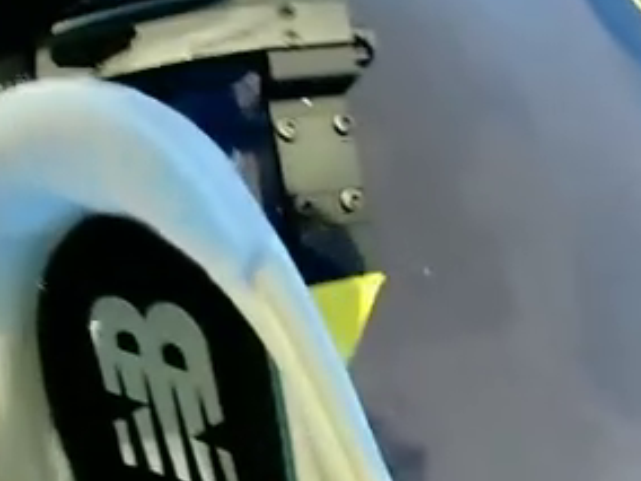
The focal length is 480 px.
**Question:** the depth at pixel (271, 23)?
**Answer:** about 0.106 m

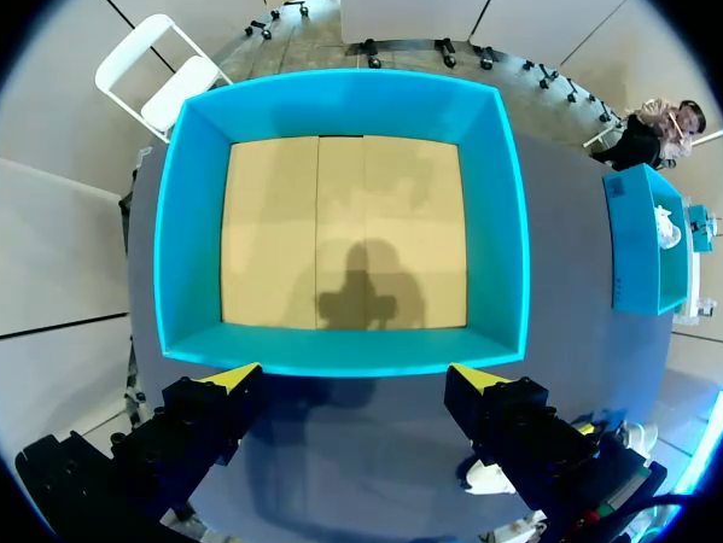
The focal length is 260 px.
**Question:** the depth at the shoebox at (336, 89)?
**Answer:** about 0.234 m

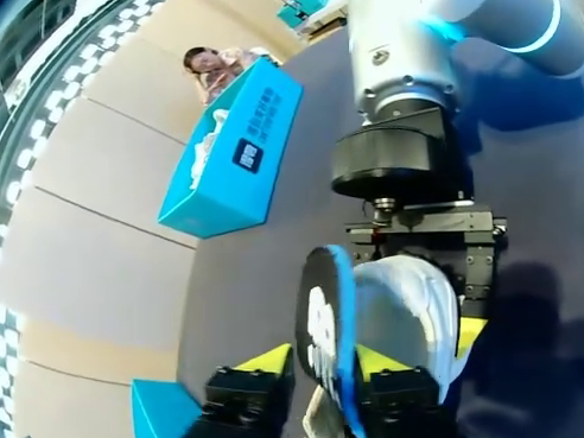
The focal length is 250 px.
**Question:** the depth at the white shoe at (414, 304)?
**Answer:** about 0.114 m

